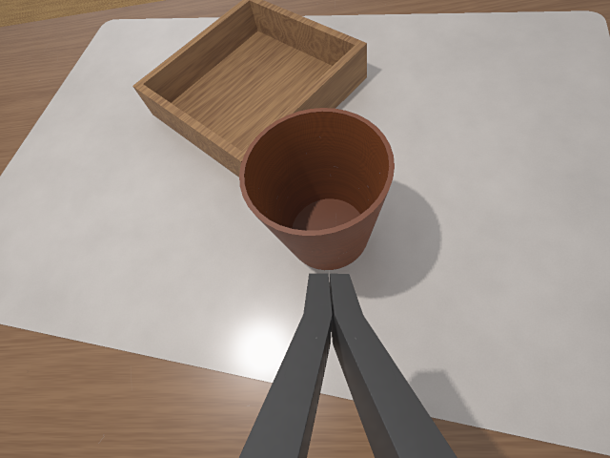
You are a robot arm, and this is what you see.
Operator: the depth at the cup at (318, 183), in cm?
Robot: About 28.4 centimeters.
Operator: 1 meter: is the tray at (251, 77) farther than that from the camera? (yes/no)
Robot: No.
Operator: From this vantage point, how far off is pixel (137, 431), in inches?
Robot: About 9.6 inches.
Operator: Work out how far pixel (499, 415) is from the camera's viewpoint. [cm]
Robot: About 21.7 centimeters.
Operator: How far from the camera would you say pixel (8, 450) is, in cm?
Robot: About 25.1 centimeters.
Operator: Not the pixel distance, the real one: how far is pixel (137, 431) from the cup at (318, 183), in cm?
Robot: About 21.4 centimeters.
